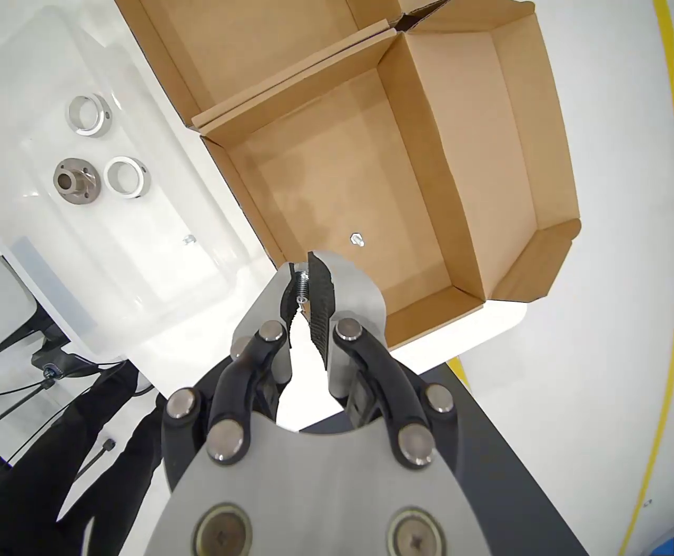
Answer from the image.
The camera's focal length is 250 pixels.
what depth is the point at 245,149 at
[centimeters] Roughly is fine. I'd estimate 30cm.
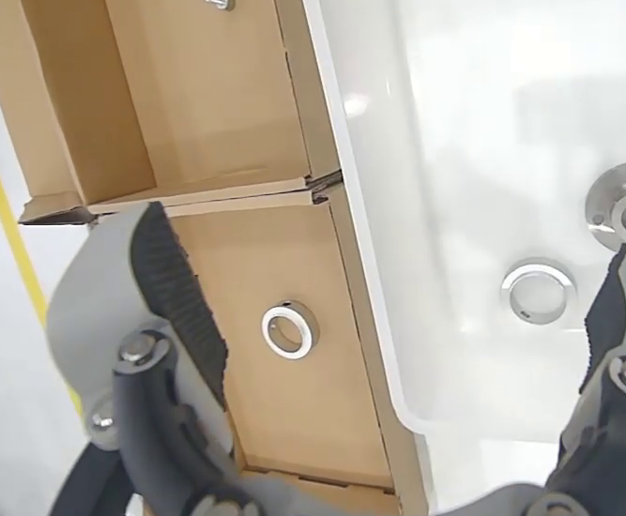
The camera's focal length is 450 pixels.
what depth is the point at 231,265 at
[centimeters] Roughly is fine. I'd estimate 42cm.
